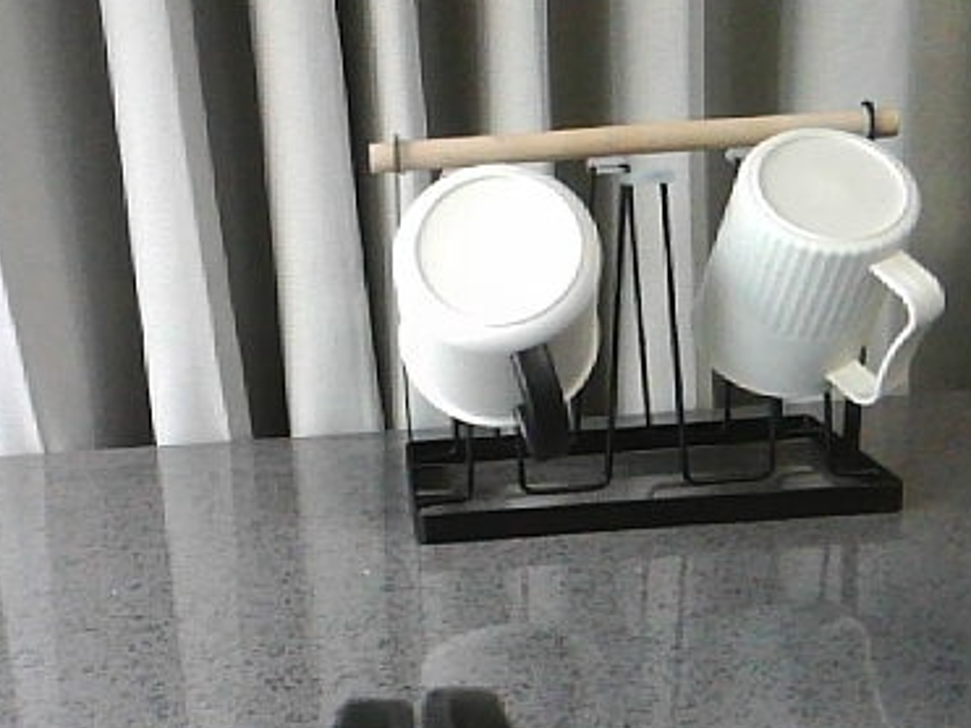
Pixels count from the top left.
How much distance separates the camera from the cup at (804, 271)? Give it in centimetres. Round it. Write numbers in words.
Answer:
Fifty-four centimetres
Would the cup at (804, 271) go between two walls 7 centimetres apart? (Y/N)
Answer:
N
